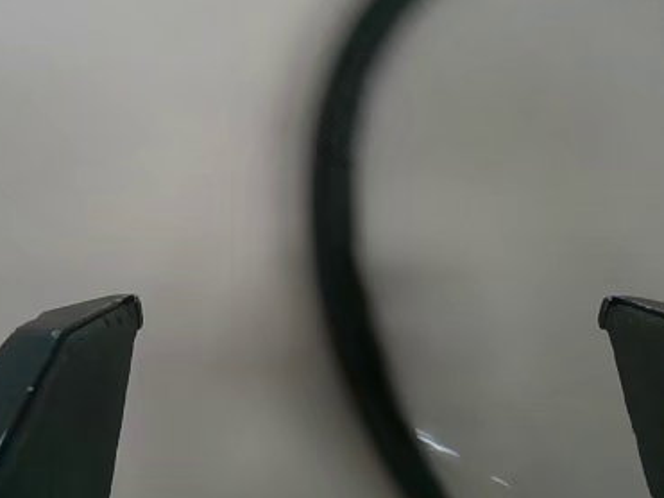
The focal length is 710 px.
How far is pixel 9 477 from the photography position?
2.38 inches

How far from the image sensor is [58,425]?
0.070m

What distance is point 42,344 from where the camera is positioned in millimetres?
73

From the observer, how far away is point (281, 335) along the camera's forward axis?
120 millimetres

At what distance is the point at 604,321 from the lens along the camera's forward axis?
0.343 feet

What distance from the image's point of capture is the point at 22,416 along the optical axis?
64mm
